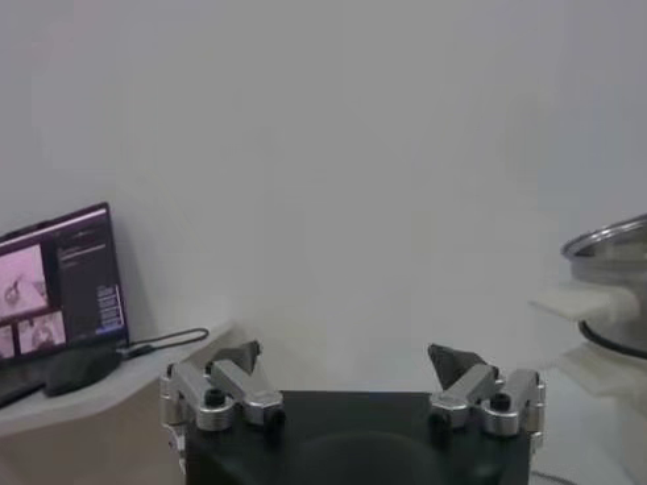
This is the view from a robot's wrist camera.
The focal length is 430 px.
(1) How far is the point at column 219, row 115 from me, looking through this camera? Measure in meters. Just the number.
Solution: 0.771
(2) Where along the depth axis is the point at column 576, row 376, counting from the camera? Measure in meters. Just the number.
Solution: 0.354
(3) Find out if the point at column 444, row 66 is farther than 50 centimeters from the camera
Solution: Yes
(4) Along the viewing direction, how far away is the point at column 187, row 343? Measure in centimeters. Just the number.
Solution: 62.0
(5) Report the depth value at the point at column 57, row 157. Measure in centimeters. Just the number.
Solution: 85.1
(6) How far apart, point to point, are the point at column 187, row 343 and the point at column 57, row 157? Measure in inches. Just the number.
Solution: 20.0
